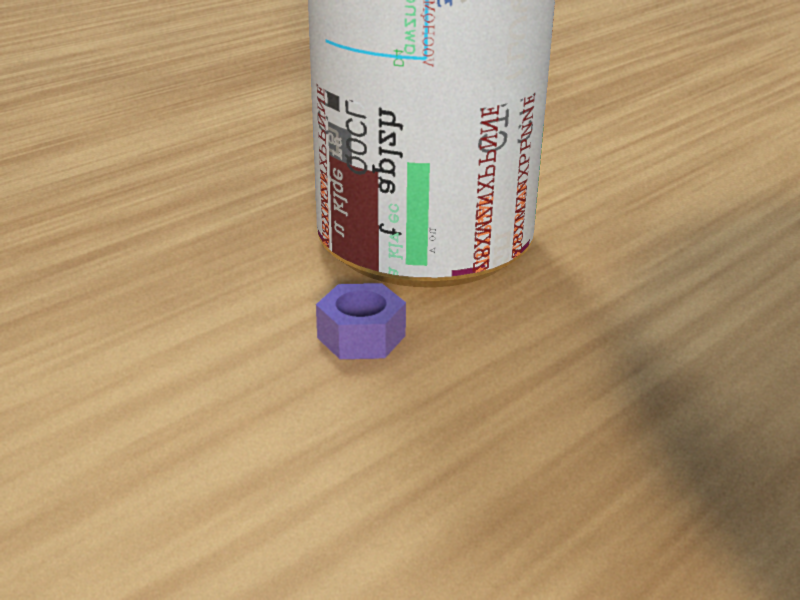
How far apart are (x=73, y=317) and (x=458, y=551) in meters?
0.104

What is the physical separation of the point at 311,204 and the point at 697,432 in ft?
0.404

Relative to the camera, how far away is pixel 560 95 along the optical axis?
33.4cm

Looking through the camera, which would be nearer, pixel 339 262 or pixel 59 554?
pixel 59 554

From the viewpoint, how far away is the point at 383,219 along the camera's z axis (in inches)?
8.20

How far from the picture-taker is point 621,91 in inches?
13.30

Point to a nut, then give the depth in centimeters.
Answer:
(361, 331), 19.1 centimeters

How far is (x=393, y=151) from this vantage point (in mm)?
199

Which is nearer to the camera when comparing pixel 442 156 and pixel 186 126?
pixel 442 156

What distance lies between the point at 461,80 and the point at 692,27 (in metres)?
0.257

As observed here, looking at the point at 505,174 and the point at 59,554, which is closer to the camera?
the point at 59,554

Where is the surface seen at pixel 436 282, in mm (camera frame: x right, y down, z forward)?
(8, -4, 215)

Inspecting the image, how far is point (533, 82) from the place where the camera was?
0.661 feet

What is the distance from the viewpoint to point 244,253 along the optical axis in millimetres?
233

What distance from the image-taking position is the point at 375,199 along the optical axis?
206 mm

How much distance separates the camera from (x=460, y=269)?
0.213m

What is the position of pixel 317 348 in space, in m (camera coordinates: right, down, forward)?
(-0.017, 0.010, 0.198)

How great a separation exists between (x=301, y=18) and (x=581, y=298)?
0.817 ft
